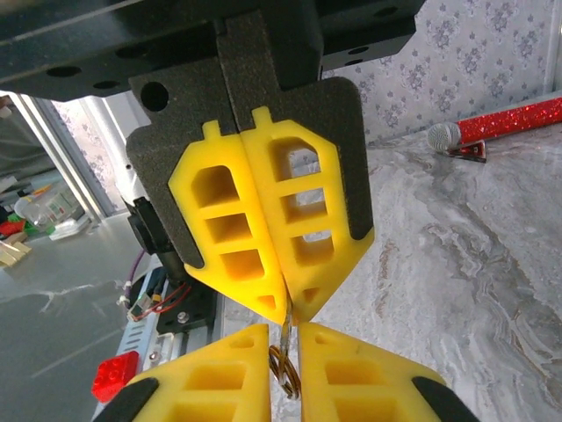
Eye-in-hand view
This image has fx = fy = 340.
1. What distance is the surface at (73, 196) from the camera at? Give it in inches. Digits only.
28.9
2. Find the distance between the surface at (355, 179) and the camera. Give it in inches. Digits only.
3.2
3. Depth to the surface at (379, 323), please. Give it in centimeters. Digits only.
33.4
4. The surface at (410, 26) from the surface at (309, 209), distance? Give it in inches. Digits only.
2.5
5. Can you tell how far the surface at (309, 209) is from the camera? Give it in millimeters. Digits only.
93
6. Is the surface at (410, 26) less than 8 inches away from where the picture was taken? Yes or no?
yes
